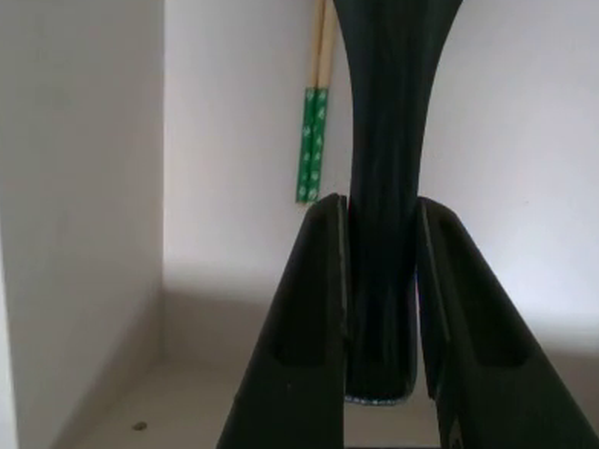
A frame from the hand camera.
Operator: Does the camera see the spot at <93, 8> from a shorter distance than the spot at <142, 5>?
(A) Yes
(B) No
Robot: A
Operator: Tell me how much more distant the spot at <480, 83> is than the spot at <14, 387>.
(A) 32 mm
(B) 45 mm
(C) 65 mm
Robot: C
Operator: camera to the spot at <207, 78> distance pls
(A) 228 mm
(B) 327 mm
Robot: B
